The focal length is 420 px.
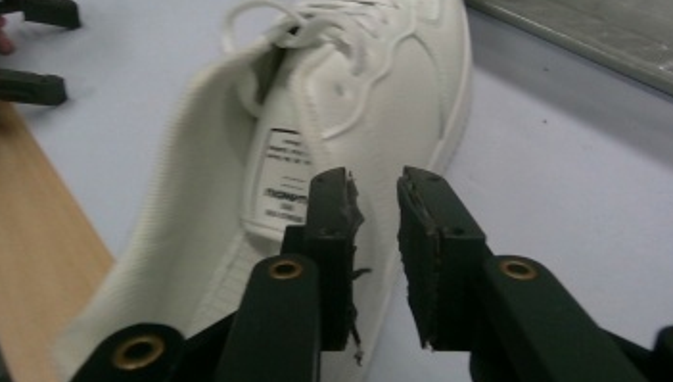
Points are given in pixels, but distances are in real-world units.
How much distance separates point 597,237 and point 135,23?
1.152ft

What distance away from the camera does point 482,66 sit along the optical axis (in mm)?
245

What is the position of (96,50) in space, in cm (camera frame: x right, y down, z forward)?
(-18.9, -11.1, 32.4)

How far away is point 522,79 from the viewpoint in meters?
0.236

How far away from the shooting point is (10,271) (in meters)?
0.253

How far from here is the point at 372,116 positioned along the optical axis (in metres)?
0.153

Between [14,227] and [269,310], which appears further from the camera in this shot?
[14,227]

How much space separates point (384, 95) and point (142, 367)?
129mm

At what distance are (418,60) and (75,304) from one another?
0.729ft

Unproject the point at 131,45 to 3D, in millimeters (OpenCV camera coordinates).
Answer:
(-159, -113, 319)

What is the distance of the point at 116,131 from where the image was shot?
0.282 m

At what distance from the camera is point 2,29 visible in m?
0.338

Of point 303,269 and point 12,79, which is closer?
point 303,269

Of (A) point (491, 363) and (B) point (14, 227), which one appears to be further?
(B) point (14, 227)

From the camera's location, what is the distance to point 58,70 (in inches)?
12.75

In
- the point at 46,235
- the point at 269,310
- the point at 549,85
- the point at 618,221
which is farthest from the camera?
the point at 46,235

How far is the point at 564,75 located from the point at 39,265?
32.6cm

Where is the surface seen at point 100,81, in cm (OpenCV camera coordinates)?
(-17.6, -8.2, 30.8)

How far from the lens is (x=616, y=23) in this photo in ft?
0.764

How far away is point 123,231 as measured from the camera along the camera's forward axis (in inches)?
9.67

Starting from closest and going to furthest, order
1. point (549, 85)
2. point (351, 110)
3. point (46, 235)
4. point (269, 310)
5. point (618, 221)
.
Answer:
point (269, 310), point (351, 110), point (618, 221), point (549, 85), point (46, 235)

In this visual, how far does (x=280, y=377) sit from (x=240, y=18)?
0.305 m

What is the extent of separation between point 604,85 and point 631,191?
6.4cm
